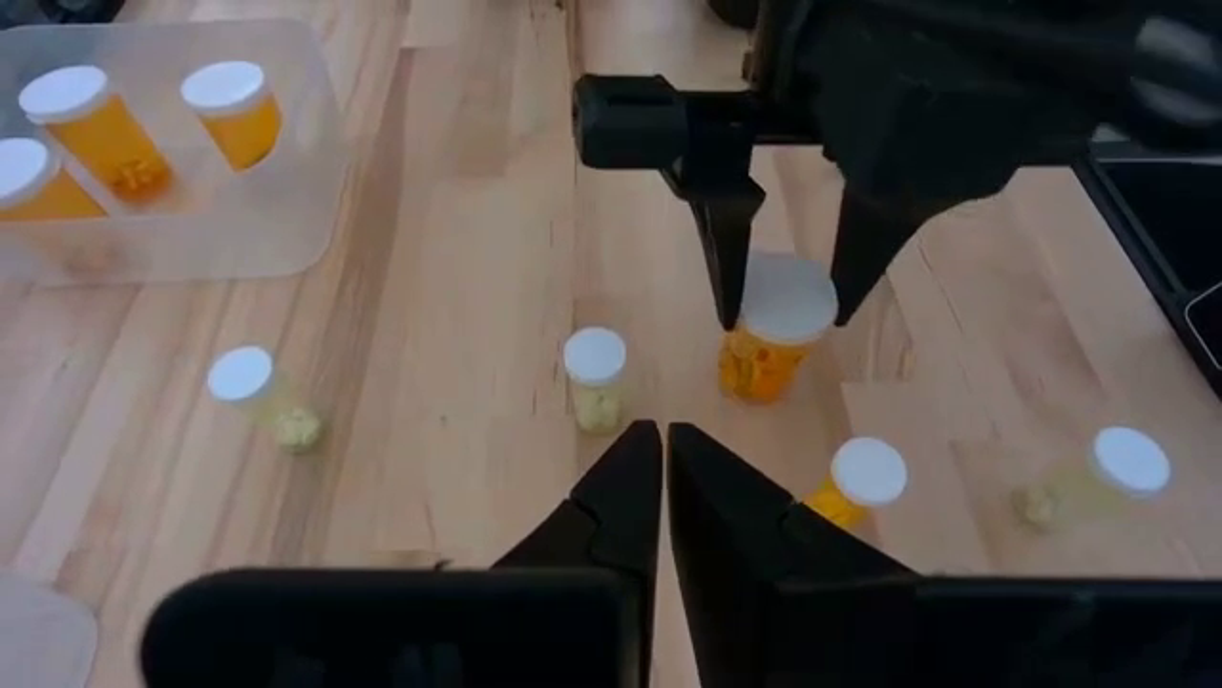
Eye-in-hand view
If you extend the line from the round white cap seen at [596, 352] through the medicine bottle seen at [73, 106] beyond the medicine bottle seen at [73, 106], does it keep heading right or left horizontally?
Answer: left
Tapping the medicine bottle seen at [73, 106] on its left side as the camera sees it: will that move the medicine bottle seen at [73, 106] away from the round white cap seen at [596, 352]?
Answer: no
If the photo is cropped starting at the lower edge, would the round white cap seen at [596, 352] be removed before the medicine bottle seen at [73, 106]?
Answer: yes
